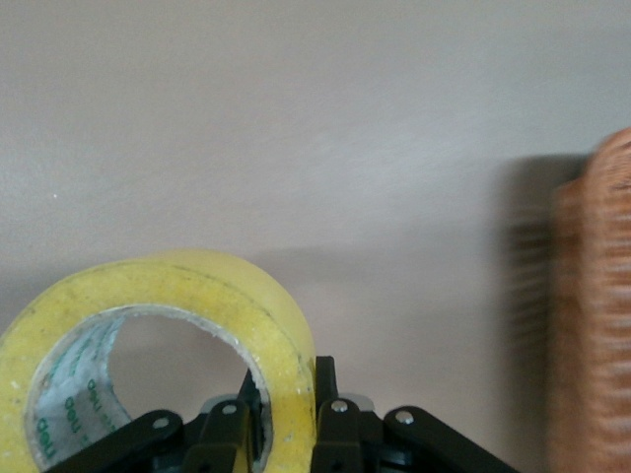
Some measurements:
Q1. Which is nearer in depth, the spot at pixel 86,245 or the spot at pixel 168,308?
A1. The spot at pixel 168,308

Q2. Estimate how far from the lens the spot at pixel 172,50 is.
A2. About 23.4 centimeters

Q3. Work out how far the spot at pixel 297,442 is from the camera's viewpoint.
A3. About 12.4 centimeters

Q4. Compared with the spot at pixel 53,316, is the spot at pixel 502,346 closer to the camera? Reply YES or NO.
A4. NO

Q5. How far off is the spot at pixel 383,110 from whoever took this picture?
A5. About 25.7 centimeters

